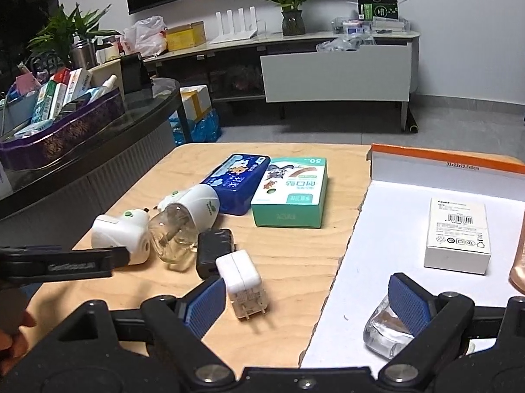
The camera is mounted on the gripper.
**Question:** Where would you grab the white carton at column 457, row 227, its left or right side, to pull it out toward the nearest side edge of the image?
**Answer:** right

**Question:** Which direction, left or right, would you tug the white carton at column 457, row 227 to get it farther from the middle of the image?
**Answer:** right

